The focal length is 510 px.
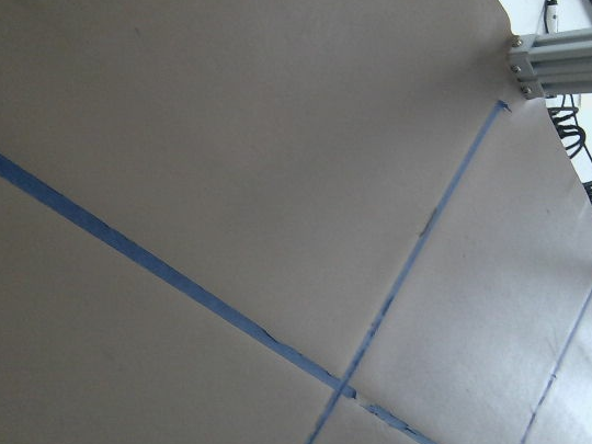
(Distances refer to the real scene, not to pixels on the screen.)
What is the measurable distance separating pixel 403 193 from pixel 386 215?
2.8cm

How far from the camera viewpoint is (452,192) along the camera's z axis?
516 mm

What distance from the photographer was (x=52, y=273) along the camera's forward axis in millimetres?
293

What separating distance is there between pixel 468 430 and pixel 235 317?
38.4 centimetres

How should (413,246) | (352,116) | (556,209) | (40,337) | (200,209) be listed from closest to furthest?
(40,337), (200,209), (352,116), (413,246), (556,209)

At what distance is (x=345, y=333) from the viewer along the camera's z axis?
0.451m

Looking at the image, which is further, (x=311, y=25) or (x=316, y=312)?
(x=316, y=312)

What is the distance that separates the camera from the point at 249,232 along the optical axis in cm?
37.3

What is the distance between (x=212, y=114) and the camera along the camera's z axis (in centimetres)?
34.1

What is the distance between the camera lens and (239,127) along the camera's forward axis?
355 mm

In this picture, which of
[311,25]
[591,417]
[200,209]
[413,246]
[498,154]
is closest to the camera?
[200,209]

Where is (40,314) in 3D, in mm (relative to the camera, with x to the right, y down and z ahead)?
(-147, 53, 292)

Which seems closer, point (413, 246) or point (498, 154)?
point (413, 246)

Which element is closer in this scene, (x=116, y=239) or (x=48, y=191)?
(x=48, y=191)

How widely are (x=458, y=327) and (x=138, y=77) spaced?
42.3cm

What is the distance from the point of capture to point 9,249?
0.278 meters

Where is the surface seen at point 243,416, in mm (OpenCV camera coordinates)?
(-40, 150, 394)

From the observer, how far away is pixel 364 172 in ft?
1.430

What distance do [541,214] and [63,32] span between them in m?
0.567

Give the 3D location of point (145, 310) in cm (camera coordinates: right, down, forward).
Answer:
(-9.8, 5.8, 33.2)

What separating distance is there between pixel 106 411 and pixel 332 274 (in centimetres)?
20.1

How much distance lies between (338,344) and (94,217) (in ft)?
0.786

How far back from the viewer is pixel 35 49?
27.2 centimetres
